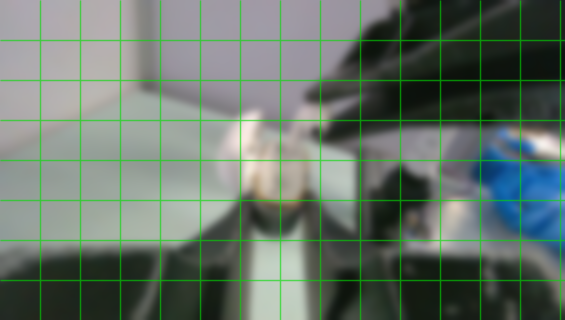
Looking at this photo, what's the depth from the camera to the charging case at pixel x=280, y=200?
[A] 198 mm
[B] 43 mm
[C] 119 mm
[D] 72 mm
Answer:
[C]
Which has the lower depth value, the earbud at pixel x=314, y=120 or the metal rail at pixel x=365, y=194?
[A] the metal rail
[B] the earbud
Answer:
[B]
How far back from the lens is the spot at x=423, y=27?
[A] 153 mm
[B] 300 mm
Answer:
[A]
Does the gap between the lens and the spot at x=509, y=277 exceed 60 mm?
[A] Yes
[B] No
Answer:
[B]
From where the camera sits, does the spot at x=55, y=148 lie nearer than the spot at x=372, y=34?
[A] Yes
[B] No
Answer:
[B]
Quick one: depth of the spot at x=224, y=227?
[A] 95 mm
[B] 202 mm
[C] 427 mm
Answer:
[A]
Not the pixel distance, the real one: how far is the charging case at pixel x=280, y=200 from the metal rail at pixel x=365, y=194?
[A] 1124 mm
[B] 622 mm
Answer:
[B]
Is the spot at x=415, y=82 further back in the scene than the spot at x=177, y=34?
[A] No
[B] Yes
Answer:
[A]
